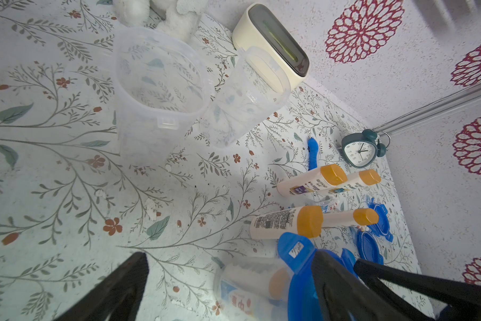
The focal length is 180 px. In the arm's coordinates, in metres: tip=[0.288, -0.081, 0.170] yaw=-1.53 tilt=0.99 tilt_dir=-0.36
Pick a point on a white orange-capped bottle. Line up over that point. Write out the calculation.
White orange-capped bottle: at (324, 177)
Going straight down, the gripper lands at: (168, 251)
Error right in the picture: about 0.213 m
Error up in the picture: about 0.097 m
Picture right, in the arm's axes = (cos(yaw), sin(yaw)) = (cos(-1.53), sin(-1.53)) = (0.041, -0.999)
Picture up, in the arm's axes = (-sin(yaw), cos(yaw)) = (0.999, 0.041)
Move = error right * picture right + error up * picture up = 0.213 * (0.041, -0.999) + 0.097 * (0.999, 0.041) = (0.106, -0.209) m
Goal = tip + move = (0.288, -0.081) + (0.106, -0.209) = (0.394, -0.290) m
Distance to move = sqrt(0.106^2 + (-0.209)^2) = 0.234 m
Lined up before the move (within 0.02 m)? 0.234 >= 0.02, so no
